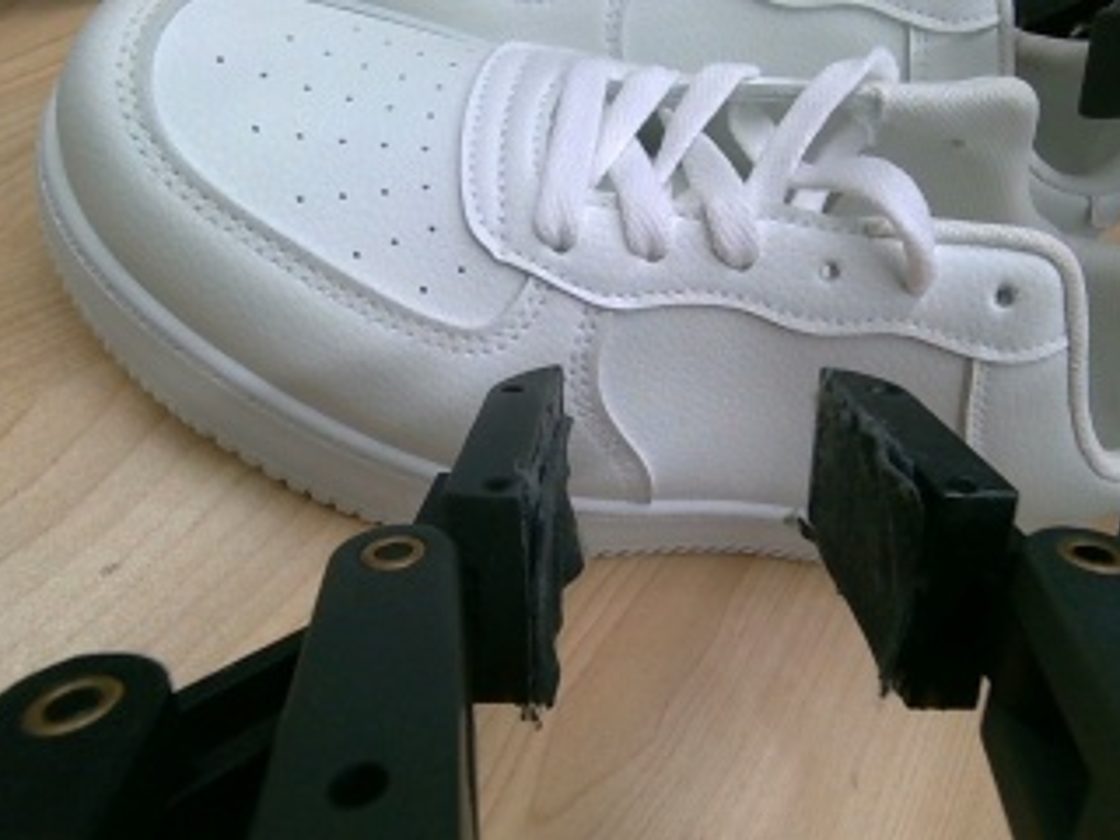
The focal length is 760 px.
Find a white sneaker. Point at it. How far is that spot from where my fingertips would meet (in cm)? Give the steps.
Where the fingertips would meet: at (684, 433), depth ≈ 11.2 cm
White sneaker: at (372, 222), depth ≈ 13.7 cm
Ahead = object depth − fingertip depth = 13.7 − 11.2 = 2.5 cm
Right of the fingertips ≈ -5.4 cm
Down from the fingertips ≈ -3.8 cm
Straight-line distance = √(ahead² + right² + down²) = √(2.5² + (-5.4)² + (-3.8)²) = 7.1 cm
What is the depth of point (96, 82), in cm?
13.2
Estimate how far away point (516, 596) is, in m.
0.077
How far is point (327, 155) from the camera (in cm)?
13.8
